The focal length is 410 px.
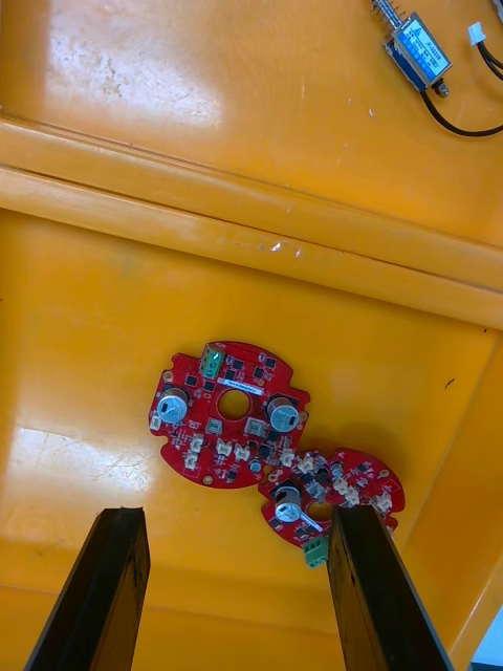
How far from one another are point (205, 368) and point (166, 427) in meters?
0.046

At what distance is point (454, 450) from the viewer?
26.5 cm

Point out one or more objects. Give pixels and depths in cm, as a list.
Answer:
- boards (230, 415): 25.1 cm

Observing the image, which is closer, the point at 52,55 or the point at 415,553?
the point at 52,55

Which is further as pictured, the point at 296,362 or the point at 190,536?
the point at 190,536

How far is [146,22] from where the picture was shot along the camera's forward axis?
0.193 metres

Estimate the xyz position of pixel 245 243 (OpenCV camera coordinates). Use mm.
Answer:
(2, -32, 161)

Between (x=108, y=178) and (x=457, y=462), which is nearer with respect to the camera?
(x=108, y=178)

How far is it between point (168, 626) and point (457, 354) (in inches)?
10.92

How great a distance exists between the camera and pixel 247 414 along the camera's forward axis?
0.247 metres

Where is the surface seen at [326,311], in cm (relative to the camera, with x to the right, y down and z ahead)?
(4.9, -0.8, 23.8)

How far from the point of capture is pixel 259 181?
0.215m

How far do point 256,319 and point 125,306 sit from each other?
0.245 ft

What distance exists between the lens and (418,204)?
0.222 meters

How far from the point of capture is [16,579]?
291 millimetres

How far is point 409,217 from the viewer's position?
0.734 feet

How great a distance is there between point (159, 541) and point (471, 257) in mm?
261

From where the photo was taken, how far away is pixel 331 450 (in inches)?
10.44
